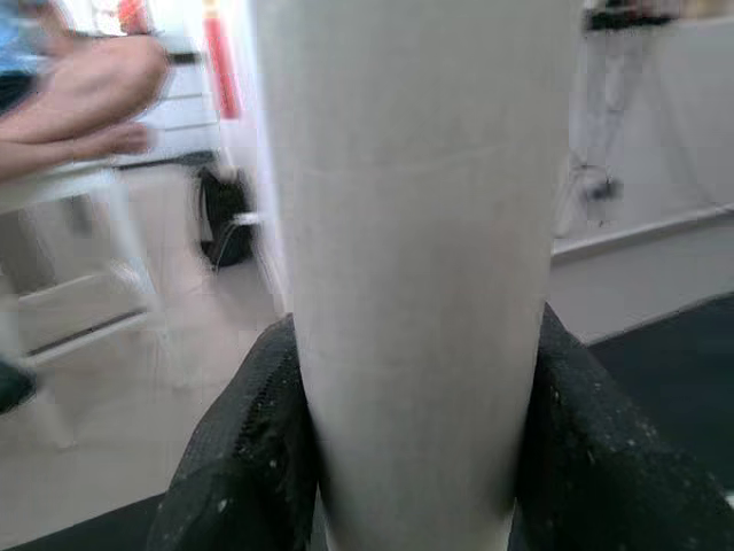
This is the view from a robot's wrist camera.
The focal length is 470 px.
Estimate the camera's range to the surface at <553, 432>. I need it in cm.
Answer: 6.3
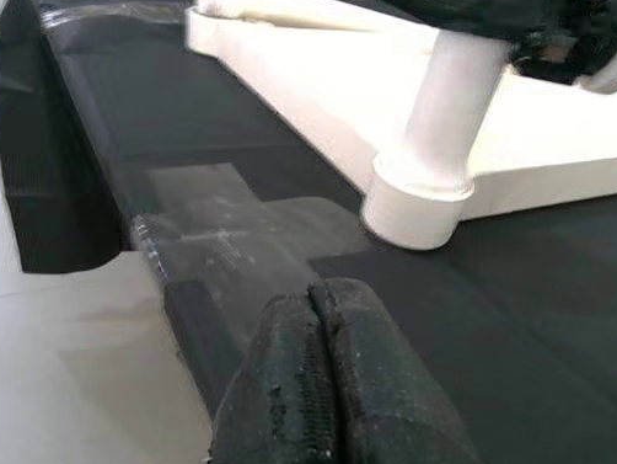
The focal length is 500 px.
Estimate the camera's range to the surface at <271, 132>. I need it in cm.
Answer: 36.9
